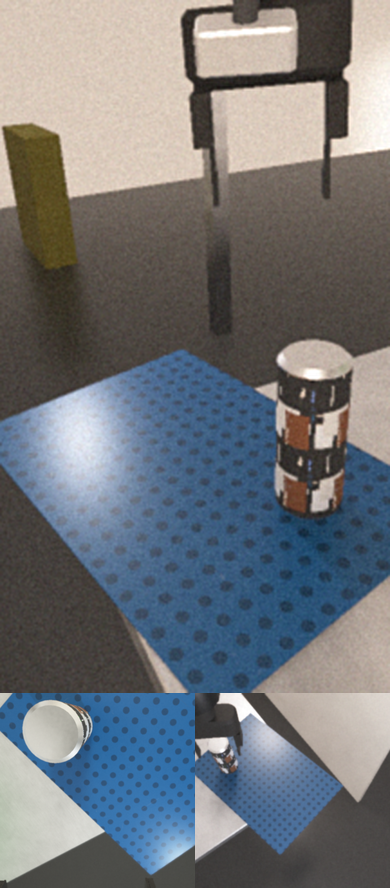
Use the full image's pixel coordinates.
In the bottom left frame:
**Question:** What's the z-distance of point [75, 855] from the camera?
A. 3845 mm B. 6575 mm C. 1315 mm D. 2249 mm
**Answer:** C. 1315 mm

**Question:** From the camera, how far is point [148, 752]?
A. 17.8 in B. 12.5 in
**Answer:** B. 12.5 in

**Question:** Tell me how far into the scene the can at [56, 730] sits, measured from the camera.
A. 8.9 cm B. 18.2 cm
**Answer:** B. 18.2 cm

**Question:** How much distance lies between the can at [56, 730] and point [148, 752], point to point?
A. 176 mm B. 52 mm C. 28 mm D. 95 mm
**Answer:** A. 176 mm

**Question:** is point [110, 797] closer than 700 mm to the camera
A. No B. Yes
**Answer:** B. Yes

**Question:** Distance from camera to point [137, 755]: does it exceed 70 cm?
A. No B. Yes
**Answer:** A. No

